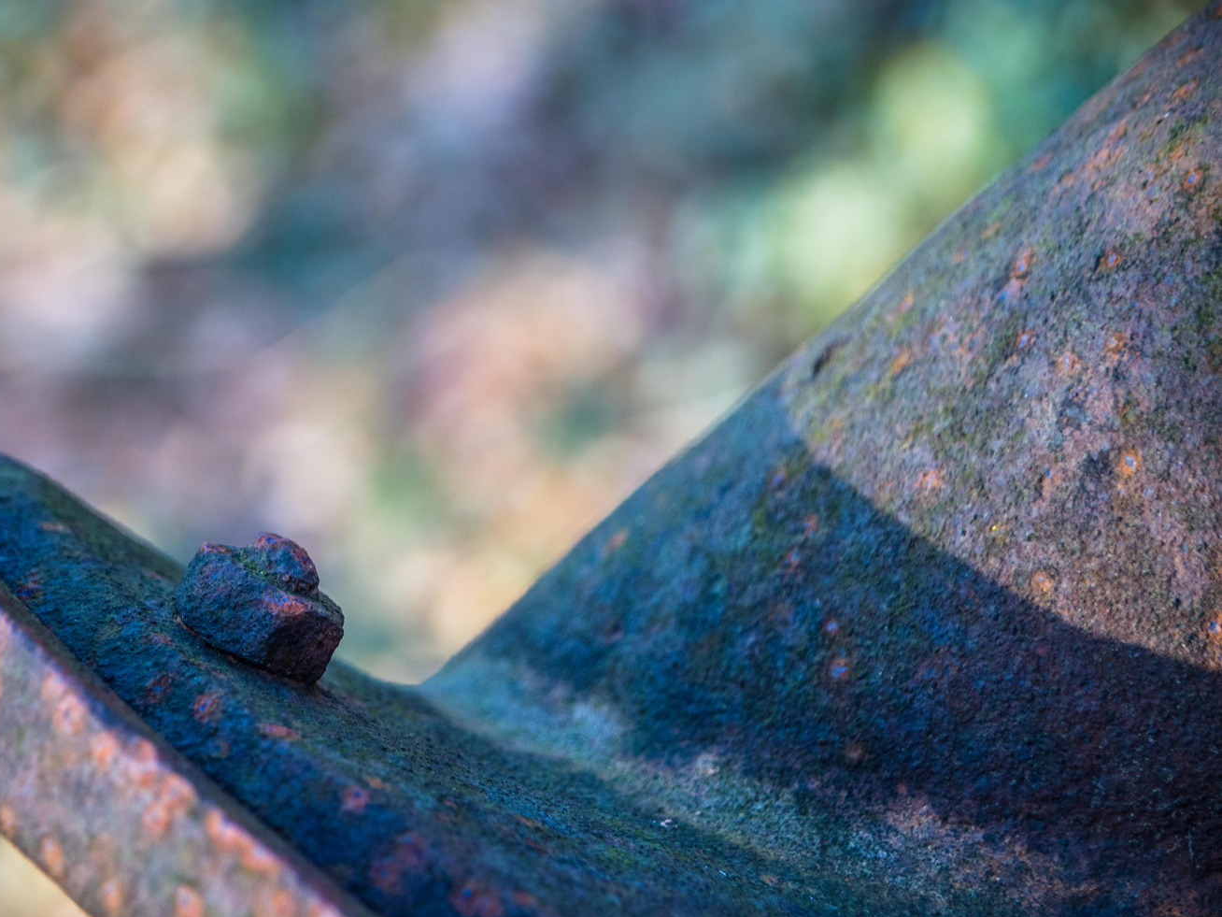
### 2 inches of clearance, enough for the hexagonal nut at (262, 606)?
Yes.

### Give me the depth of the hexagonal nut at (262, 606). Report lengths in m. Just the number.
0.162

